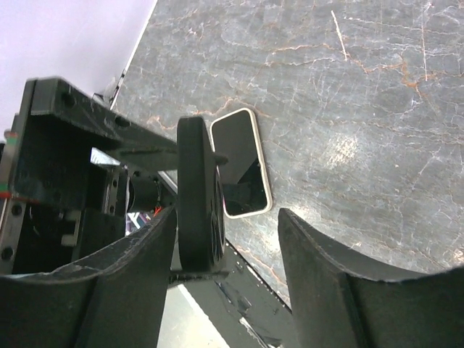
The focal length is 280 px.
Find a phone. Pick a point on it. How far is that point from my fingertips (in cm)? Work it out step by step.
Where the fingertips would meet: pixel (227, 214), depth ≈ 14.9 cm
Phone: pixel (235, 141), depth ≈ 41.0 cm
Forward = object depth - fingertip depth = 41.0 - 14.9 = 26.1 cm
Right of the fingertips ≈ 1.0 cm
Down from the fingertips ≈ -6.9 cm
Distance = sqrt(forward^2 + right^2 + down^2) = sqrt(26.1^2 + 1.0^2 + (-6.9)^2) = 27.0 cm
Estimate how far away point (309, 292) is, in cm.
9.1
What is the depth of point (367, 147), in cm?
32.1
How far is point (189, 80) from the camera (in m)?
0.484
